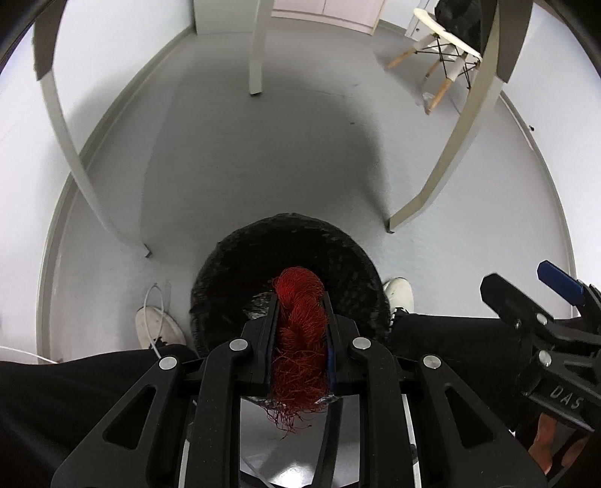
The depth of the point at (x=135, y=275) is 48.3 cm.
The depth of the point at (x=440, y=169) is 33.4 cm.
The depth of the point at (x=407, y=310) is 47.1 cm.
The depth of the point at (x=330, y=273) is 39.4 cm.
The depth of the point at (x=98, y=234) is 49.3 cm.
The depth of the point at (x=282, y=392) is 7.7 cm.
